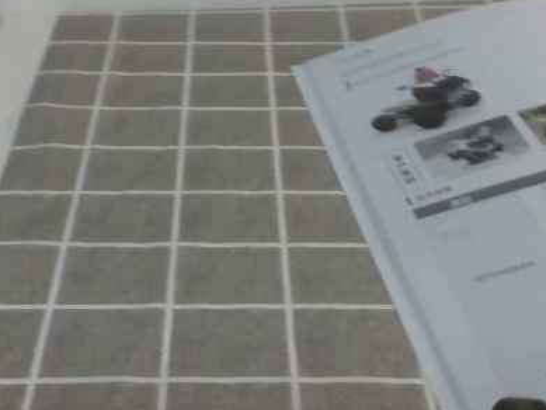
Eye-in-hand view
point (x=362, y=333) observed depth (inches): 14
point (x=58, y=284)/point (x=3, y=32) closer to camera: point (x=58, y=284)
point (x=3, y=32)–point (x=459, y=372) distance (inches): 15
